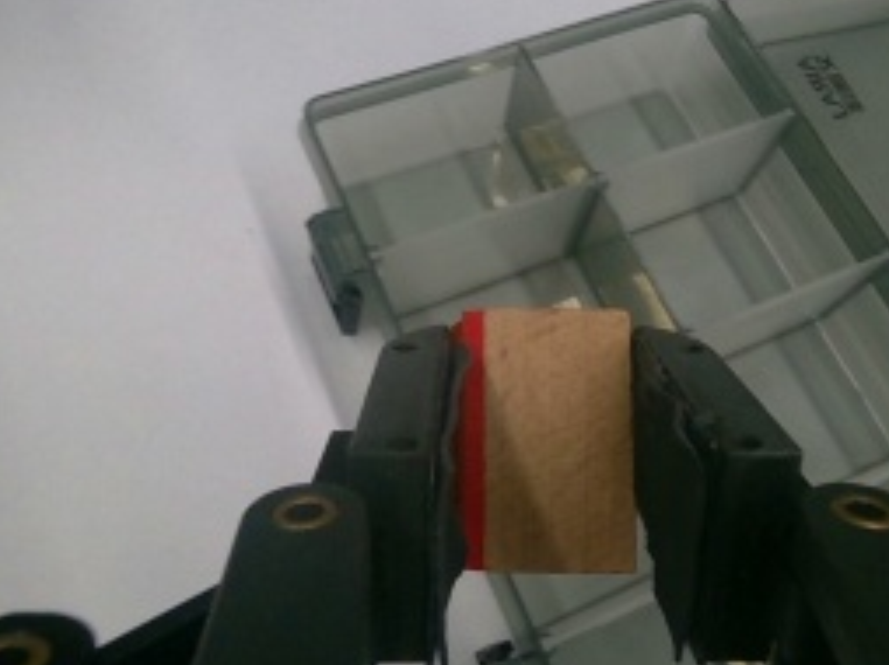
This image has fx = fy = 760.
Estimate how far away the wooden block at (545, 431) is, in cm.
9.1
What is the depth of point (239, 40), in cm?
25.8
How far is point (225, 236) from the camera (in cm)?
23.0
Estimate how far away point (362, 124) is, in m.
0.212
